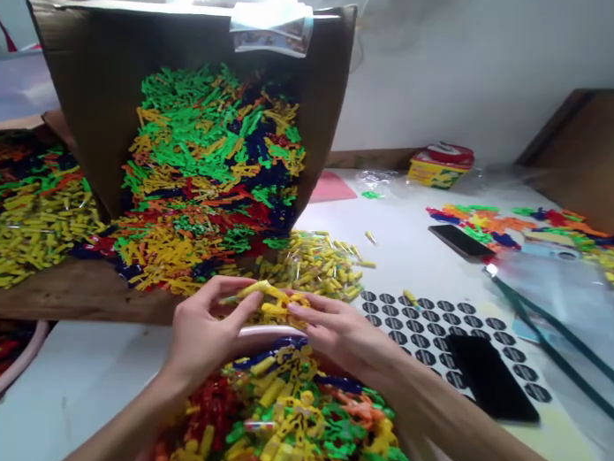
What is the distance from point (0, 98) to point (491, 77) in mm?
1400

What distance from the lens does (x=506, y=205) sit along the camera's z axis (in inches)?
42.24

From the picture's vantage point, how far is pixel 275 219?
729mm

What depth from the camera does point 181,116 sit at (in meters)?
0.702

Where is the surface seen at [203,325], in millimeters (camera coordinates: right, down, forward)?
(-98, 118, 252)

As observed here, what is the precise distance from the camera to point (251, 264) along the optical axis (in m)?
0.645

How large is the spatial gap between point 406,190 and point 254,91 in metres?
0.672

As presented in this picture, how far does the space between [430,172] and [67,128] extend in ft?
3.622

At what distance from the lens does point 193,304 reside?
0.266 meters

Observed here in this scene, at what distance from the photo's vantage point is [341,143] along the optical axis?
1.132 m

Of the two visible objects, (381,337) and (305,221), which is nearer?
(381,337)

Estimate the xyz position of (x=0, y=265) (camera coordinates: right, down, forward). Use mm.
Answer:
(-659, 104, 491)

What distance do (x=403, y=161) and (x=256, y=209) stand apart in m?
0.729

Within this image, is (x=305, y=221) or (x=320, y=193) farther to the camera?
(x=320, y=193)

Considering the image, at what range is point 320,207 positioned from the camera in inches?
36.65

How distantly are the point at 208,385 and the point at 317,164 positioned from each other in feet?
1.809

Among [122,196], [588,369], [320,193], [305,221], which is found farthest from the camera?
[320,193]

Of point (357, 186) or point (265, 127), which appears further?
point (357, 186)

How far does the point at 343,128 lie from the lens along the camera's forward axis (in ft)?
3.482

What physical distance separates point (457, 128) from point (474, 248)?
24.50 inches

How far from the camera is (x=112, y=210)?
0.626 metres

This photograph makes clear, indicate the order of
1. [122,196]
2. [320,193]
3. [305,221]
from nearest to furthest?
[122,196] < [305,221] < [320,193]

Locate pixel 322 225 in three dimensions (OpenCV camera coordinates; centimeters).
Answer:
(4.0, -2.1, 83.5)
